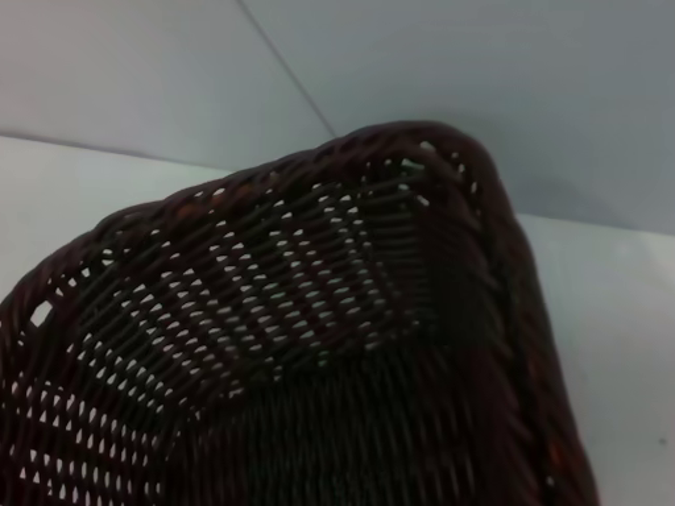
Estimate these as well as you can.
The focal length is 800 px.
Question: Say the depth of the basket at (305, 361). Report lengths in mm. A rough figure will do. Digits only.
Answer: 366

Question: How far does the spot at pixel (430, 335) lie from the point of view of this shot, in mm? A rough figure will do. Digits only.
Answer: 345

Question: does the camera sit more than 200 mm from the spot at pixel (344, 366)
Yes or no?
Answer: yes

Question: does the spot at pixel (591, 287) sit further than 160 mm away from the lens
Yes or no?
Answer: yes

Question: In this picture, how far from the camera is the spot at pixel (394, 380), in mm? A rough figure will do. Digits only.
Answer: 342

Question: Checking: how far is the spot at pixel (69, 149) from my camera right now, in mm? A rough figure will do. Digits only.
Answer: 567

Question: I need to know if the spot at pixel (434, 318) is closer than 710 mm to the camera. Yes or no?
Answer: yes

